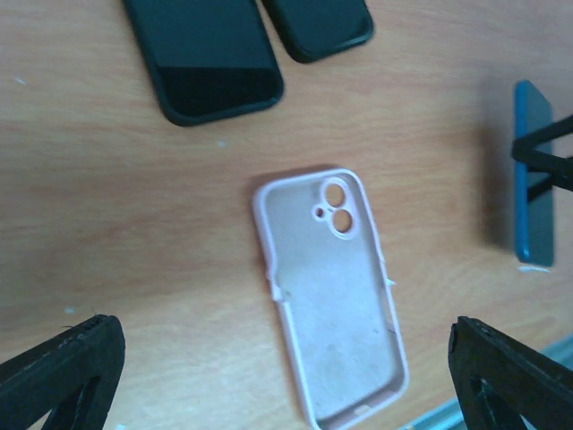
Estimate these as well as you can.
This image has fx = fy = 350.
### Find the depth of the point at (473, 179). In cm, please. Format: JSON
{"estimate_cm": 29.8}

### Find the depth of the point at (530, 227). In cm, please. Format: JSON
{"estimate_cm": 26.7}

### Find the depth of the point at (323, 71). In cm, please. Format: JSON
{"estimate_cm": 24.3}

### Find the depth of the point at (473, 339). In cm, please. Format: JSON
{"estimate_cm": 8.2}

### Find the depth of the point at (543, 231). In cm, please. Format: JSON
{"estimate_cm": 28.6}

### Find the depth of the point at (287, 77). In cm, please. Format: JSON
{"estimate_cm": 23.0}

